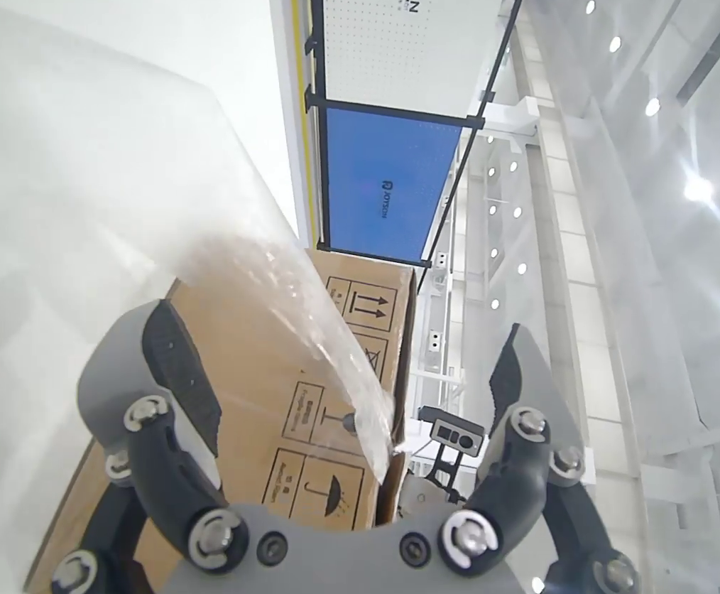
From the lens, the box at pixel (280, 388) is about 0.21 meters away.
Pixel (637, 242) has a depth from the camera of 4.94 meters.
As for pixel (116, 66) and pixel (257, 153), the farther away is pixel (257, 153).
The distance from the camera to pixel (675, 198) is 4.43 meters.
Comparing pixel (412, 262) with pixel (642, 118), the object at greater depth is pixel (642, 118).
A straight line from pixel (642, 118) to the box at pixel (280, 388) would be 6.82 meters long.
The depth of pixel (130, 68) is 0.16 meters.
distance from pixel (130, 68) to pixel (116, 66) is roughly 0.01 meters
